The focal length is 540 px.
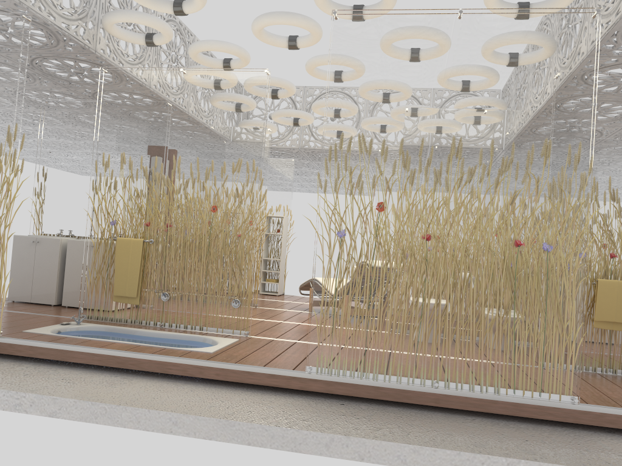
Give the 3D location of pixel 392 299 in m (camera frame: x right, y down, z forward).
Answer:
(0.56, 0.46, 3.70)

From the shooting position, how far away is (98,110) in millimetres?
5553

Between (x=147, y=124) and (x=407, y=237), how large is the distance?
311cm

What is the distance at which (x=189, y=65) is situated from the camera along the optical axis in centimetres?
806

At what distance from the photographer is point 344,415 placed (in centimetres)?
344

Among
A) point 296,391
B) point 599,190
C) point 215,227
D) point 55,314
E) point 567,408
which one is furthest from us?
point 55,314

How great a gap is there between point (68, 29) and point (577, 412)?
548 cm

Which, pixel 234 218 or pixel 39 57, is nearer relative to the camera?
pixel 234 218

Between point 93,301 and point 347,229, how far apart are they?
307 cm

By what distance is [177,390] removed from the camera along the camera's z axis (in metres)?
3.73

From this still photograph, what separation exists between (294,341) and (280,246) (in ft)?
17.1

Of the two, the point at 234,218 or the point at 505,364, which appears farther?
the point at 234,218

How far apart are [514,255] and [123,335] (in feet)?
11.5

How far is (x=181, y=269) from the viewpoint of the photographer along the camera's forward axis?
531 cm

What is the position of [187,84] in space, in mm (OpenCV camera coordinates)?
(-1237, -1493, 5392)

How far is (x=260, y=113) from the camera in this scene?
524cm

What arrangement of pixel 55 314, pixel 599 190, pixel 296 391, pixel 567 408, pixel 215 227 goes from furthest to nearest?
pixel 55 314 → pixel 215 227 → pixel 599 190 → pixel 296 391 → pixel 567 408

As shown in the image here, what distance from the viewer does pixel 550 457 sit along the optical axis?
295cm

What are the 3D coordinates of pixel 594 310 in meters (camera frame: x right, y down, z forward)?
(2.39, 0.65, 4.53)

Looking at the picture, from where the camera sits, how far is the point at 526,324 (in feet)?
11.6

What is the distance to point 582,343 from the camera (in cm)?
348

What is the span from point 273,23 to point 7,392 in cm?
380

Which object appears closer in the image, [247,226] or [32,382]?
[32,382]
